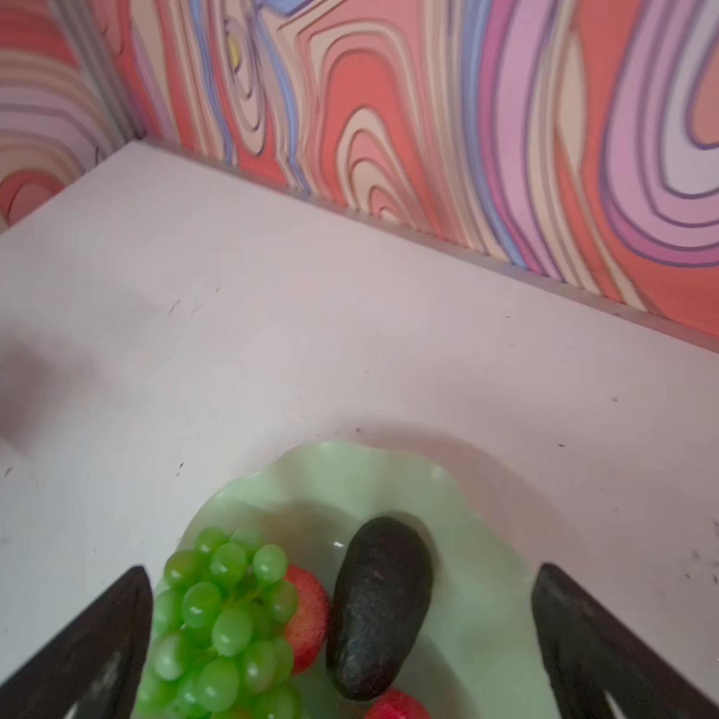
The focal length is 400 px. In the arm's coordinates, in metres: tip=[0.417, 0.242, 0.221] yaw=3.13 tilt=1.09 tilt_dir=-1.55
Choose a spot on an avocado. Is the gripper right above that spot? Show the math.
Avocado: at (378, 607)
Going straight down, the gripper lands at: (361, 629)
Error right in the picture ~ 0.010 m
Error up in the picture ~ 0.010 m
Picture right, in the arm's axes = (cos(yaw), sin(yaw)) = (cos(3.13), sin(3.13)) = (-1.000, 0.012)
Picture up, in the arm's axes = (-sin(yaw), cos(yaw)) = (-0.012, -1.000)
Move = error right * picture right + error up * picture up = 0.010 * (-1.000, 0.012) + 0.010 * (-0.012, -1.000) = (-0.010, -0.010) m
New position = tip + move = (0.417, 0.242) + (-0.010, -0.010) = (0.407, 0.232) m
Distance to move = sqrt((-0.010)**2 + (-0.010)**2) = 0.014 m
Lined up (within 0.02 m)? 0.014 < 0.02, so yes
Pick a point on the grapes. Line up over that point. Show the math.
Grapes: at (227, 619)
Going straight down, the gripper lands at: (361, 629)
Error right in the picture ~ -0.061 m
Error up in the picture ~ 0.002 m
Picture right, in the arm's axes = (cos(yaw), sin(yaw)) = (cos(3.13), sin(3.13)) = (-1.000, 0.012)
Picture up, in the arm's axes = (-sin(yaw), cos(yaw)) = (-0.012, -1.000)
Move = error right * picture right + error up * picture up = -0.061 * (-1.000, 0.012) + 0.002 * (-0.012, -1.000) = (0.061, -0.003) m
New position = tip + move = (0.417, 0.242) + (0.061, -0.003) = (0.478, 0.239) m
Distance to move = sqrt(0.061**2 + (-0.003)**2) = 0.061 m
Lined up to begin with (within 0.02 m)? 0.061 >= 0.02, so no
